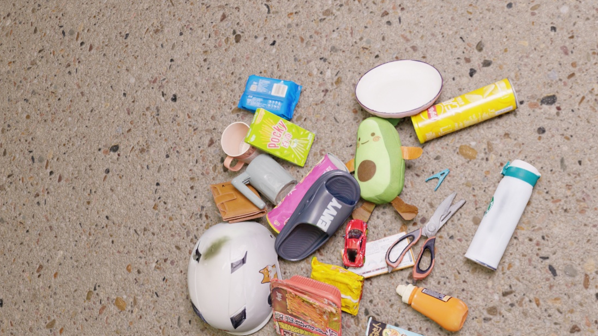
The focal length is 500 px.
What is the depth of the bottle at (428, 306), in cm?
103.4
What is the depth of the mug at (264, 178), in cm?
117.9
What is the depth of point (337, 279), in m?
1.074
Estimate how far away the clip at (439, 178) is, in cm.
109.2
